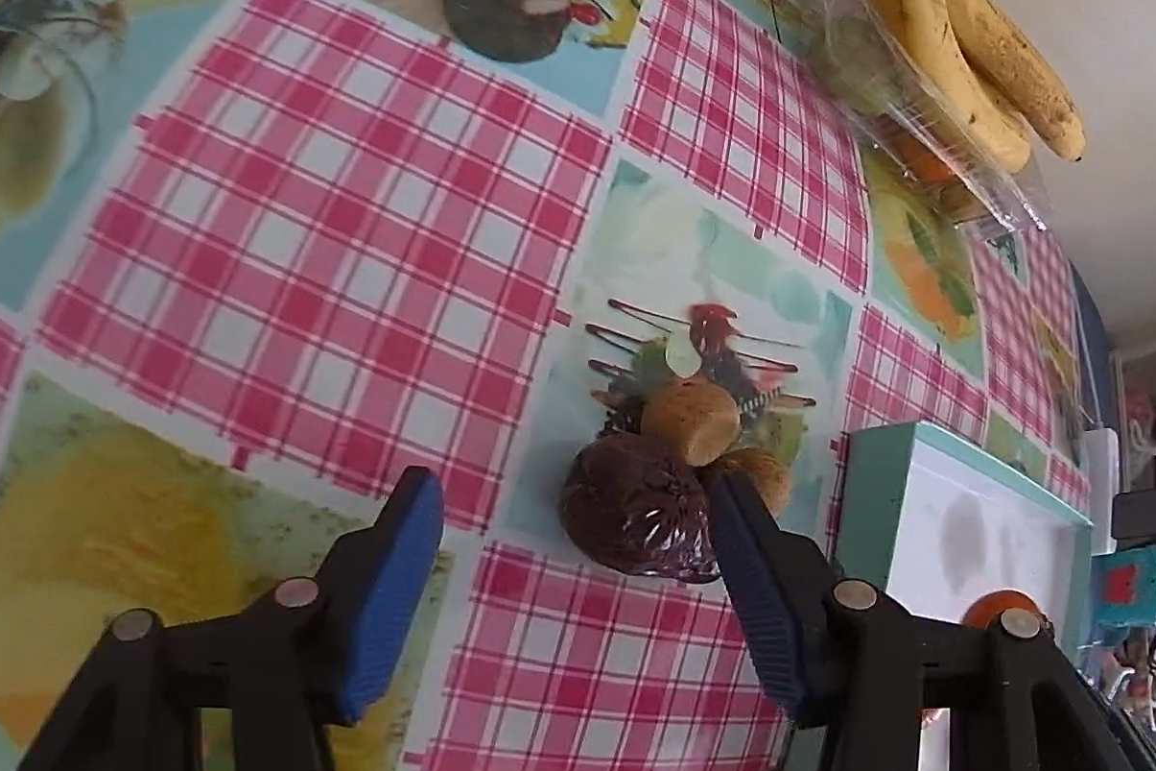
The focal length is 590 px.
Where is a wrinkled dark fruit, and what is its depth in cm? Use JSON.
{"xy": [634, 507], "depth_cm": 12.6}
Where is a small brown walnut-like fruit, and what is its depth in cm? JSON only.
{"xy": [693, 416], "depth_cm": 15.0}
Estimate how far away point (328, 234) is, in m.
0.137
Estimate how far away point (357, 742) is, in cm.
10.8
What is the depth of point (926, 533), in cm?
21.6
